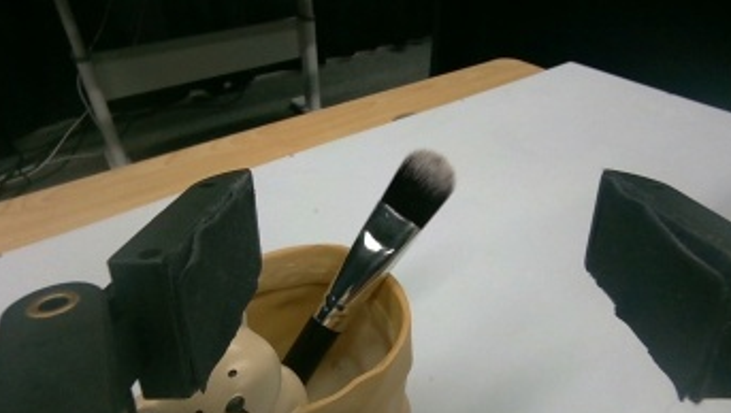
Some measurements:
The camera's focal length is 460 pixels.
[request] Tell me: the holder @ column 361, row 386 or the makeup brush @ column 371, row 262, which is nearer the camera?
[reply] the holder
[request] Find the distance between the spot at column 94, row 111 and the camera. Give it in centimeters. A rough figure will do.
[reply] 146 centimeters
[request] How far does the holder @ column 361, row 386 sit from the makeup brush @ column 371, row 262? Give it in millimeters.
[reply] 44 millimeters
